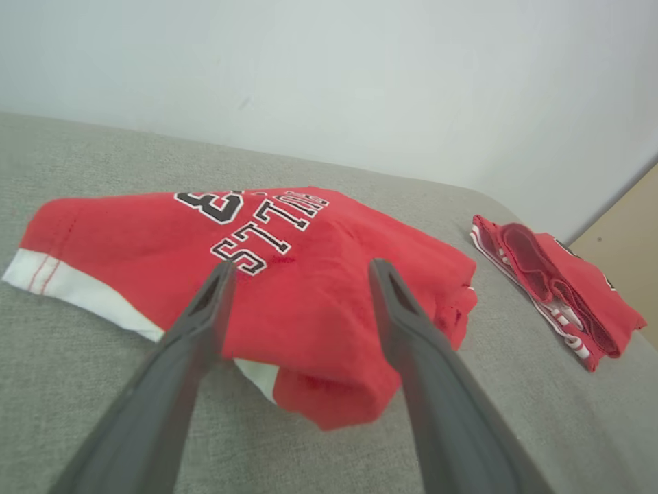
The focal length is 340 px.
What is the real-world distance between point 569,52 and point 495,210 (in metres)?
0.382

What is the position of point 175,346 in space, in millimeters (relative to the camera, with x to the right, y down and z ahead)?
(-34, 22, 70)

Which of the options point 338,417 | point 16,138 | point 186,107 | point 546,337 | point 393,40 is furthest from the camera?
point 393,40

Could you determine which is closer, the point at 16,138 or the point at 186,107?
the point at 16,138

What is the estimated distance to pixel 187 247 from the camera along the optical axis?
0.463 feet

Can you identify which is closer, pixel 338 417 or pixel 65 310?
pixel 338 417

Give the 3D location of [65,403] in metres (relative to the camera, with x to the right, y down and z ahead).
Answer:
(-0.105, 0.063, 0.117)

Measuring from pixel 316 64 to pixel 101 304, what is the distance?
0.469 meters

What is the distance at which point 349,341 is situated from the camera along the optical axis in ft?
0.388

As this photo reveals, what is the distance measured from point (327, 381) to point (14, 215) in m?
0.196

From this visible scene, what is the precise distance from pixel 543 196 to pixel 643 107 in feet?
0.998

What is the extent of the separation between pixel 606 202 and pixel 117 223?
145.7 centimetres

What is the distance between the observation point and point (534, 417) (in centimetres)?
23.0

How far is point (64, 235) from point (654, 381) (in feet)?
1.713

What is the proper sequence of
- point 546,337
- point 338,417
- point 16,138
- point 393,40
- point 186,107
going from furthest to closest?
point 393,40 > point 186,107 > point 546,337 > point 16,138 > point 338,417

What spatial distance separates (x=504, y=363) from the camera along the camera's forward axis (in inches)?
9.99

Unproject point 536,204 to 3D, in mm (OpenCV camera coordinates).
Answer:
(596, -121, 995)

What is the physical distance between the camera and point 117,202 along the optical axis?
138mm

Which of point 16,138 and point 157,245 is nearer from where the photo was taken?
point 157,245

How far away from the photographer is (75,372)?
126 mm

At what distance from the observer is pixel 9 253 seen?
149 mm

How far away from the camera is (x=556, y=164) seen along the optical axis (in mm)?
904

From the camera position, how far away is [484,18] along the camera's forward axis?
0.555 meters
